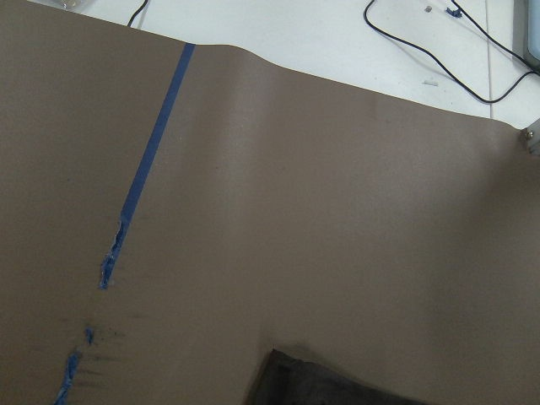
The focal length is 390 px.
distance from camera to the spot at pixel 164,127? About 36.3 cm.
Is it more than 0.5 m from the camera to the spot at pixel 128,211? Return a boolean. False
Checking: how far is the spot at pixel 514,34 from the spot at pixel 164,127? It comes to 60.1 cm.
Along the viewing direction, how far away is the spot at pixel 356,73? That's 55.0 cm.
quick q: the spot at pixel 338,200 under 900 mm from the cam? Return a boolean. True
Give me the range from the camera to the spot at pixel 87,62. It's roughly 37.7 cm from the lens.
